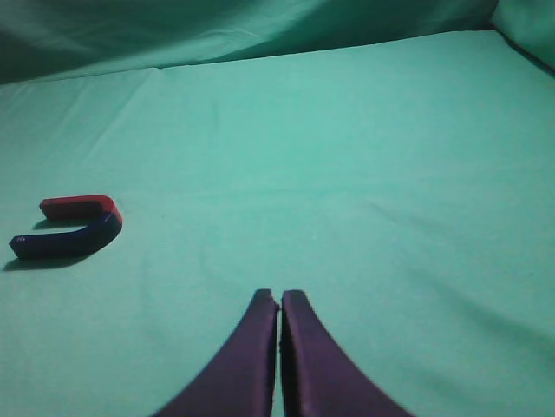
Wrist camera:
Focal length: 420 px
- Looking at this photo, what's the depth of pixel 395,22? In centimetres, please. Round it. Tell me briefly.
- In camera coordinates, pixel 395,22 has a depth of 65 cm.
- Looking at this photo, what's the depth of pixel 173,76? In centimetres, please. Round it. Tell me briefly.
- In camera coordinates, pixel 173,76 has a depth of 66 cm.
- Looking at this photo, what's the depth of pixel 354,314? In centimetres, please. Round it. Tell me briefly.
- In camera coordinates, pixel 354,314 has a depth of 27 cm.
- Looking at this photo, what's the depth of pixel 98,218? In centimetres, please. Round it. Tell me briefly.
- In camera coordinates, pixel 98,218 has a depth of 38 cm.
- Looking at this photo, what's the depth of pixel 520,138? In centimetres, please. Round it. Tell me briefly.
- In camera coordinates, pixel 520,138 has a depth of 39 cm.
- Looking at this photo, what's the depth of pixel 269,188? In centimetres, please. Round it. Tell me briefly.
- In camera coordinates, pixel 269,188 has a depth of 39 cm.
- Judge whether pixel 109,45 lies more than 100 cm away from the camera.
- no
